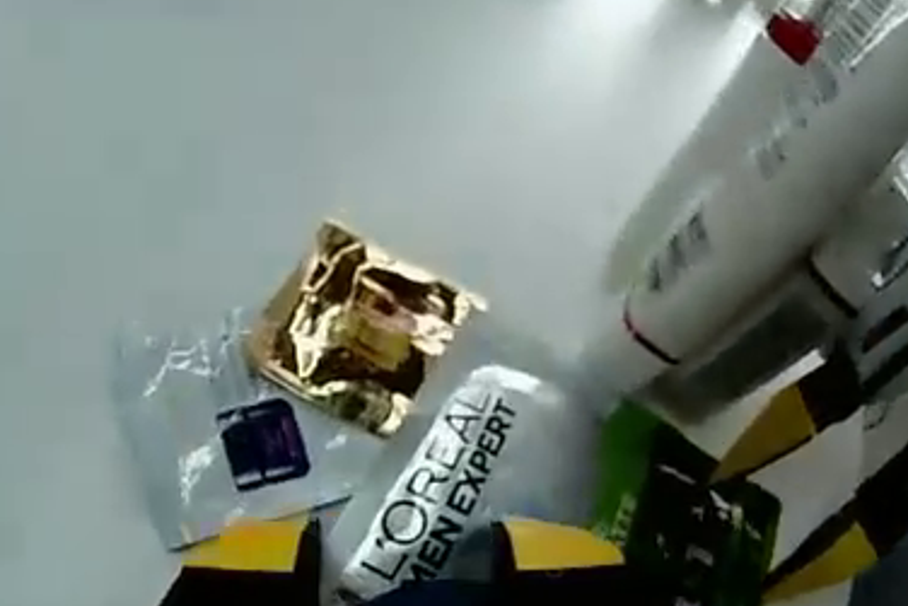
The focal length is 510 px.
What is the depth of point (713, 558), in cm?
13.2
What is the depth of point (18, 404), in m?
0.119
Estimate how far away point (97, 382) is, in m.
0.129
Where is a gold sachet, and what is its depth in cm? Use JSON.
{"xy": [353, 331], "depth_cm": 15.6}
